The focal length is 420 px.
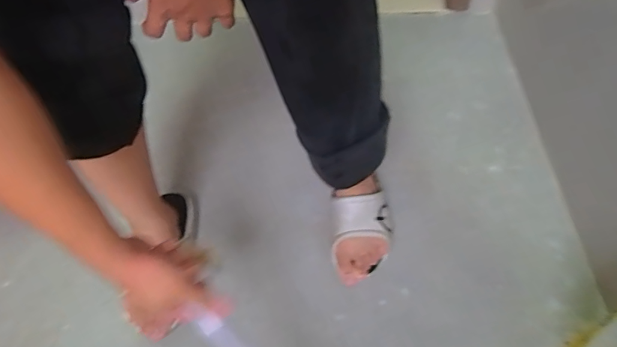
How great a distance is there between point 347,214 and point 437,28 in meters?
0.70

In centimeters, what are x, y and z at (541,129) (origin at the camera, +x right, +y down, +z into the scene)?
(58.2, -10.8, 103.1)

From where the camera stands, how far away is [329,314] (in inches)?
29.82

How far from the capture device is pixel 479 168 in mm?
941

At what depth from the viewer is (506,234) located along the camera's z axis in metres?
0.85

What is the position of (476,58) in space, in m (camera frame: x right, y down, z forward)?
(0.468, -0.317, 1.167)

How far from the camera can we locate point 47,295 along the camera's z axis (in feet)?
2.60

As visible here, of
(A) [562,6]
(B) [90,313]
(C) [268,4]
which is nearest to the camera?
(C) [268,4]

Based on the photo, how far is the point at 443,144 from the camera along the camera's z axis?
0.99 meters

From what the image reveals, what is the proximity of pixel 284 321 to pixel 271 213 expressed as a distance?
233mm

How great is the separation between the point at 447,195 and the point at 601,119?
0.33 meters

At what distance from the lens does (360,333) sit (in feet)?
2.37

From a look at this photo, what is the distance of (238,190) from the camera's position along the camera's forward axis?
918 millimetres

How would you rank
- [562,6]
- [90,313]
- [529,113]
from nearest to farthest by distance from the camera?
[90,313], [562,6], [529,113]

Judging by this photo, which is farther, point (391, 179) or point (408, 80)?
point (408, 80)

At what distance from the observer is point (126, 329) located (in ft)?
2.42

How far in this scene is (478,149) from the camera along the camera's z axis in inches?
38.34

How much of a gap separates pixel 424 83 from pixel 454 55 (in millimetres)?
157

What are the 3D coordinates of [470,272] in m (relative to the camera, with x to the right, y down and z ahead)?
(0.316, 0.193, 0.791)

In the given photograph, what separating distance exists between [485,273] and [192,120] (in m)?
0.69

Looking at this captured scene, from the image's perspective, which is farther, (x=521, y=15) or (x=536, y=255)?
(x=521, y=15)

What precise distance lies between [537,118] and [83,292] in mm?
1079

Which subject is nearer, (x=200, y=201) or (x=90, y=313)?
(x=90, y=313)
